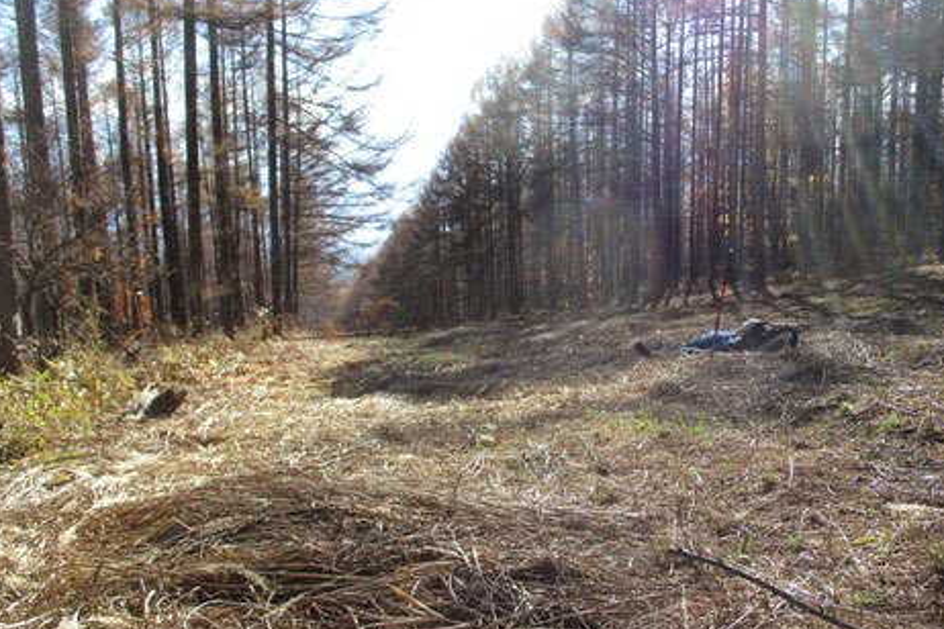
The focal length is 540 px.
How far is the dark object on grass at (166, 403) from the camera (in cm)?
438.3
